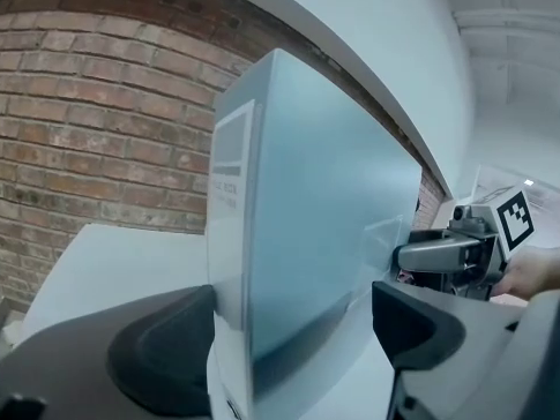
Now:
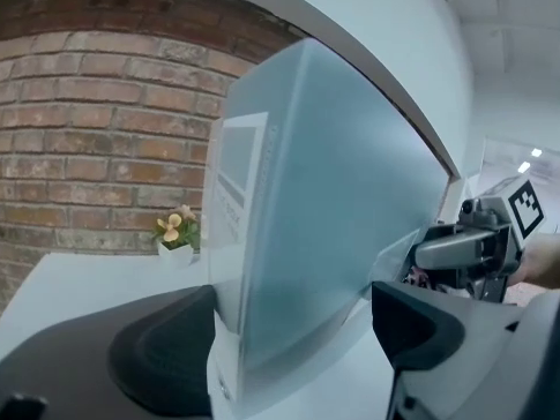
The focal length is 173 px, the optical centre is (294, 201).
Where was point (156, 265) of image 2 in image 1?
[195, 244]
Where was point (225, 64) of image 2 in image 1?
hidden
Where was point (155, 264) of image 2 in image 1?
[195, 243]
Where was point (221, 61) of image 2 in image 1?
hidden
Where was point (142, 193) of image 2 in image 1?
[198, 180]
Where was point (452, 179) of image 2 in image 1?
[444, 199]
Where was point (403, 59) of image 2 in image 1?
[413, 94]
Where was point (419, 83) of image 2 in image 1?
[423, 114]
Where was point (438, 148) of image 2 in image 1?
[433, 168]
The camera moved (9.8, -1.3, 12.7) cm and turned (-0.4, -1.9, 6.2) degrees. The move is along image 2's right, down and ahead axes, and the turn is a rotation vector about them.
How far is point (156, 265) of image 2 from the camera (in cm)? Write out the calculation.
In image 1: (195, 244)
Lens distortion: too large to triangulate
Estimated depth: about 34.9 cm
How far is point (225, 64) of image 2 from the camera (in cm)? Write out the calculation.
In image 1: hidden, so can't triangulate
Estimated depth: about 35.0 cm
